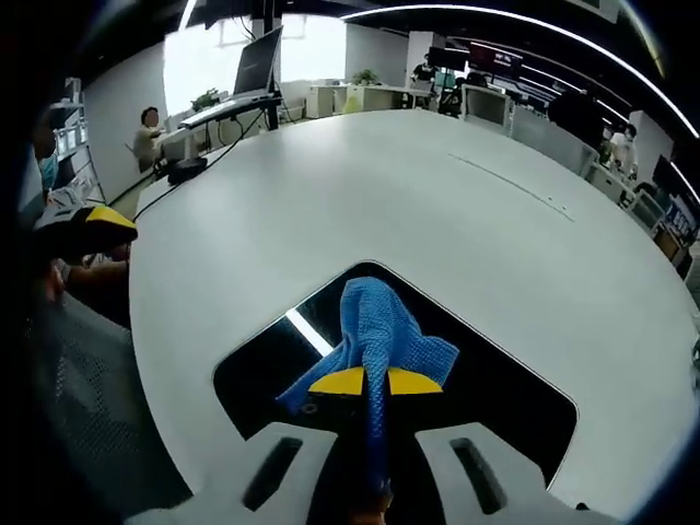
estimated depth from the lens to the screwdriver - Not visible
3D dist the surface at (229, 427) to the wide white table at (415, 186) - 12.6 inches
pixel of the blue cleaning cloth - (378, 327)
